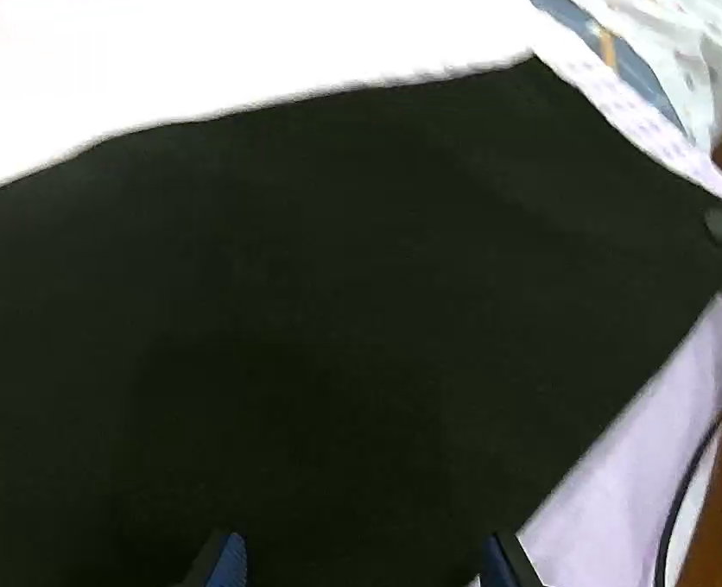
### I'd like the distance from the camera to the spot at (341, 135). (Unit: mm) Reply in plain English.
The spot at (341, 135) sits 238 mm from the camera.

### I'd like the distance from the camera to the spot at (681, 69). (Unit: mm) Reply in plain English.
The spot at (681, 69) sits 694 mm from the camera.

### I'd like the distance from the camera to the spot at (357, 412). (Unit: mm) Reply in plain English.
The spot at (357, 412) sits 164 mm from the camera.

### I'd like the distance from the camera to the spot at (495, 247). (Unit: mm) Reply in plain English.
The spot at (495, 247) sits 218 mm from the camera.

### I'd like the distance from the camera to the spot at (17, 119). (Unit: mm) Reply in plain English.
The spot at (17, 119) sits 238 mm from the camera.

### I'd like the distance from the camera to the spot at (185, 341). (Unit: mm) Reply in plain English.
The spot at (185, 341) sits 167 mm from the camera.

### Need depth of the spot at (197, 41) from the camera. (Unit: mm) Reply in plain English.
Relative to the camera, the spot at (197, 41) sits at a depth of 315 mm.

